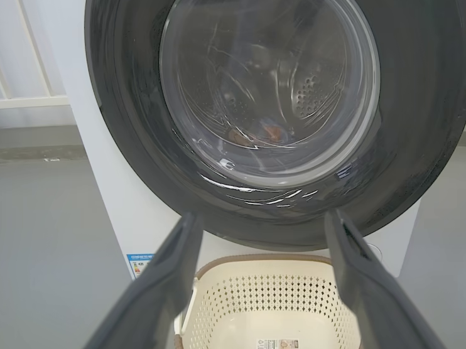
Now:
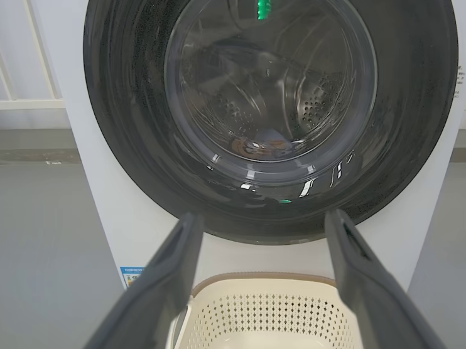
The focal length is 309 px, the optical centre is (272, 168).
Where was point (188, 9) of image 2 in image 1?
[183, 4]
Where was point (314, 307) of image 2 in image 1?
[313, 286]
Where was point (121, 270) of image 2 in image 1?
[128, 257]
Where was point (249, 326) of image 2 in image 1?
[252, 306]
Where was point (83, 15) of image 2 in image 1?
[82, 12]
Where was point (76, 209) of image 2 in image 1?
[78, 204]
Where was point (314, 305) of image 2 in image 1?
[312, 284]
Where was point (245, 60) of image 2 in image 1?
[239, 51]
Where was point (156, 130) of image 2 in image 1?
[156, 122]
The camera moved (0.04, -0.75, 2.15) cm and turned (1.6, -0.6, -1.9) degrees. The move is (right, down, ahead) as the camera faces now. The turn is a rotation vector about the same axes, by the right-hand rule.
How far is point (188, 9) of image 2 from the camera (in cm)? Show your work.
Match in image 1: (183, 4)
Lens distortion: small
With the camera's turn undone = (183, 4) rotated by (-1.6, 0.6, 1.9) degrees = (193, 13)
Parallax in x = 193 − 188 = 5 px, too small to triangulate
Depth by eye ≈ 36.3 cm
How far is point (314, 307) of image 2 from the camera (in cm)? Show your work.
Match in image 1: (313, 286)
Lens distortion: small
With the camera's turn undone = (313, 286) rotated by (-1.6, 0.6, 1.9) degrees = (313, 298)
Parallax in y = 298 − 307 = -9 px, too small to triangulate
Depth by eye ≈ 54.3 cm
